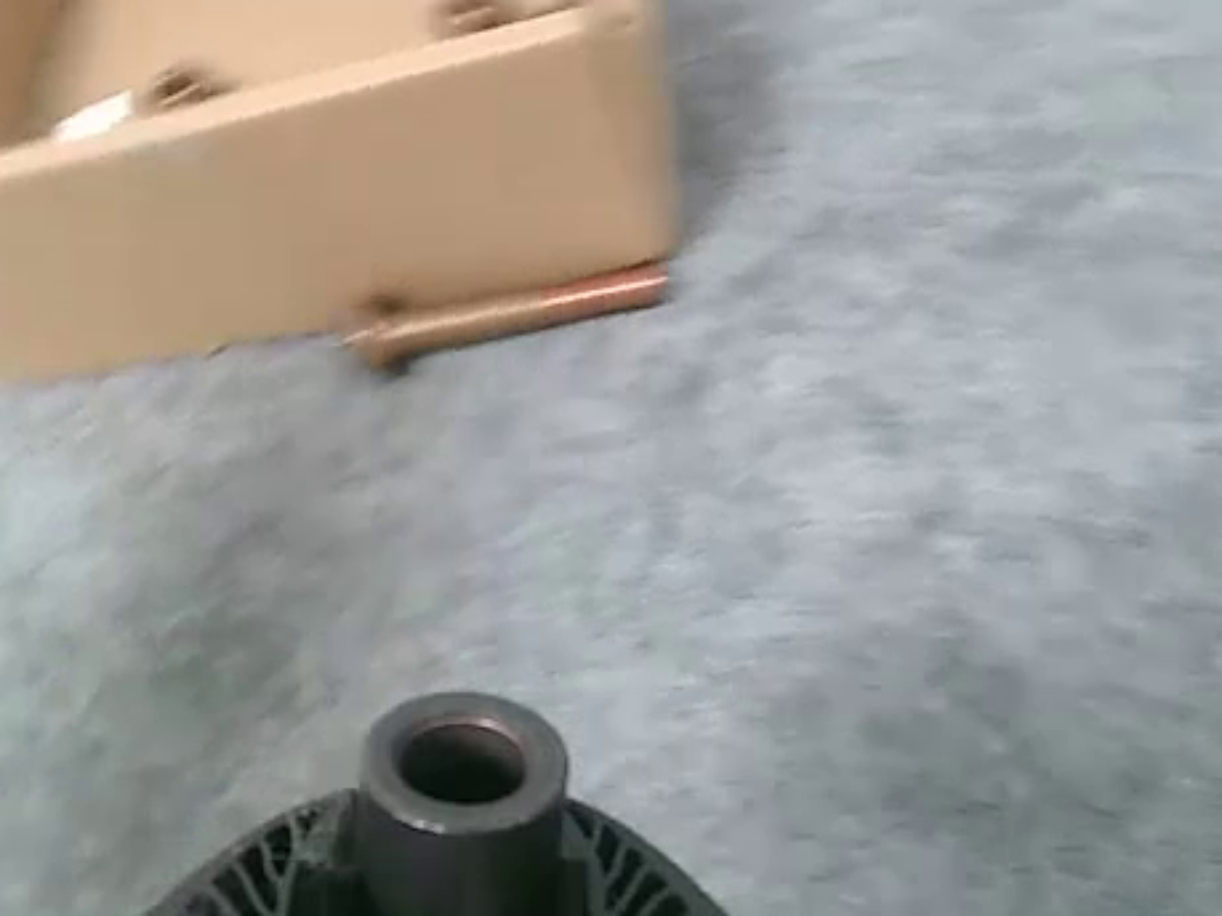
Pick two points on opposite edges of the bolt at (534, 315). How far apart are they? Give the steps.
True size ~ 7.3 cm
Endpoints: (344, 342), (660, 298)
Size in the image = sqrt((660 - 344)**2 + (342 - 298)**2) = 319 px
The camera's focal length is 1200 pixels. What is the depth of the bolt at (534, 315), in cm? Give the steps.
Distance = focal length * true size / size in the image = 1200 * 7.3 / 319 = 27.5 cm
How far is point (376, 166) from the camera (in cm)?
25.3
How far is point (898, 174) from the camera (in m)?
0.268
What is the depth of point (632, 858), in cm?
11.9
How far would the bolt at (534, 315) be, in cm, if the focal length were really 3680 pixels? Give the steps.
Distance = focal length * true size / size in the image = 3680 * 7.3 / 319 = 84.2 cm
